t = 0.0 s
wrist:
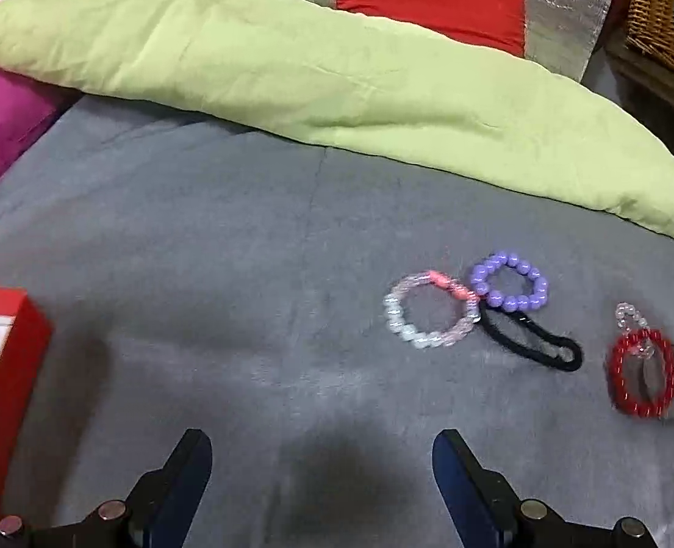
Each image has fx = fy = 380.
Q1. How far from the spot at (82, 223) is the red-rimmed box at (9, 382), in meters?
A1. 0.136 m

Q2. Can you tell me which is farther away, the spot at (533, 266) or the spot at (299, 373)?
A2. The spot at (533, 266)

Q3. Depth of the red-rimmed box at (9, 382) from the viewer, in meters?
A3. 0.112 m

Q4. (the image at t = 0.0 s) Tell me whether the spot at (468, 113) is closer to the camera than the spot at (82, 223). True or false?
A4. False

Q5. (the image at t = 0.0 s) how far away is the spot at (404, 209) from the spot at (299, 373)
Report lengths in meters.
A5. 0.148 m

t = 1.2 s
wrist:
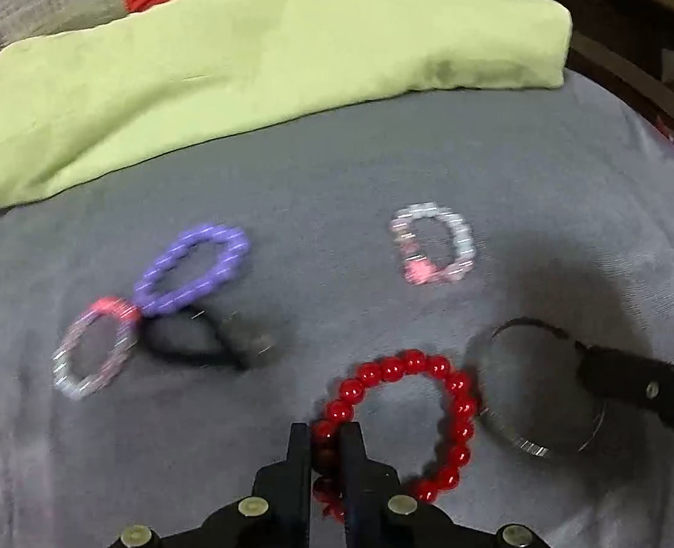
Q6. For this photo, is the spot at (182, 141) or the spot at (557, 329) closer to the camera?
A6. The spot at (557, 329)

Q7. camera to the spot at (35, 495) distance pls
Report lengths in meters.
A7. 0.107 m

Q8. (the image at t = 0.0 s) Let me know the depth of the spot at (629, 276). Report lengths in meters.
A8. 0.266 m

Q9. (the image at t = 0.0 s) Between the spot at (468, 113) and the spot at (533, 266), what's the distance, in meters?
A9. 0.153 m

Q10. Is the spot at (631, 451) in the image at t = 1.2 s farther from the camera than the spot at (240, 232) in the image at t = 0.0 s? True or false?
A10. False

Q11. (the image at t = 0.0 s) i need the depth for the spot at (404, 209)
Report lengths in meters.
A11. 0.261 m

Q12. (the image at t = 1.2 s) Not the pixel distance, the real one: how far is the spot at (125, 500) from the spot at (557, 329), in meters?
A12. 0.199 m

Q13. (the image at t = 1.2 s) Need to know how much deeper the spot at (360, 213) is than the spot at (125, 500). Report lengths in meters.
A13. 0.087 m

